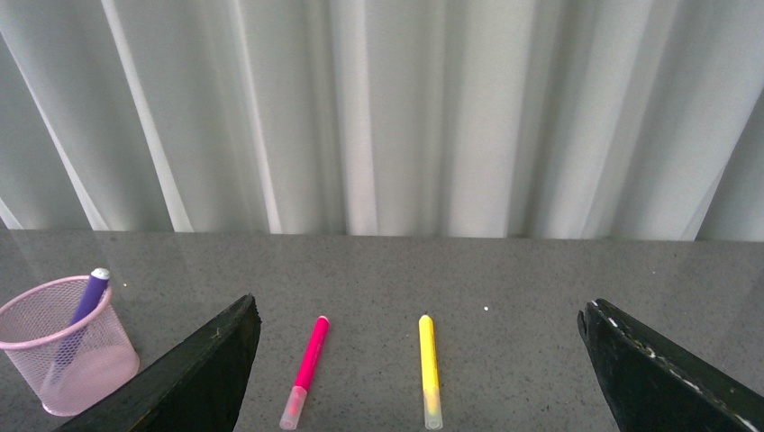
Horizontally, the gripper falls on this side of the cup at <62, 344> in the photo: right
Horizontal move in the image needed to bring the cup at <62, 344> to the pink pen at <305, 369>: right.
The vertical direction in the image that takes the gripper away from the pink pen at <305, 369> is up.
